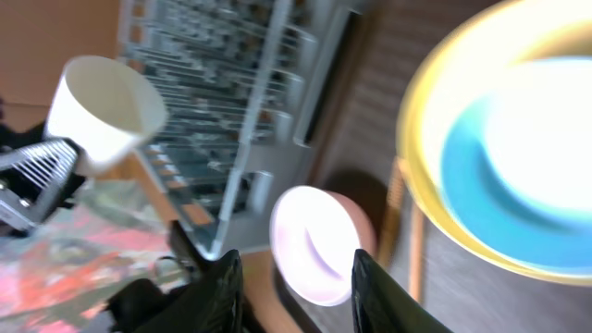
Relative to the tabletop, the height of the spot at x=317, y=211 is 1.5 centimeters.
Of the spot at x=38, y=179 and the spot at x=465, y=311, the spot at x=38, y=179 is higher.
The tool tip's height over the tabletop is 20.5 centimeters.
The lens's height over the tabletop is 27.0 centimeters.
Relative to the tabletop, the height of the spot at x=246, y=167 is 8.7 centimeters.
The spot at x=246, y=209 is 6.7 centimeters above the tabletop.
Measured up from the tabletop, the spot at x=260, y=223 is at 4.6 centimeters.
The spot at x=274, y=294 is 0.0 centimeters above the tabletop.
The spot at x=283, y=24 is 9.2 centimeters above the tabletop.
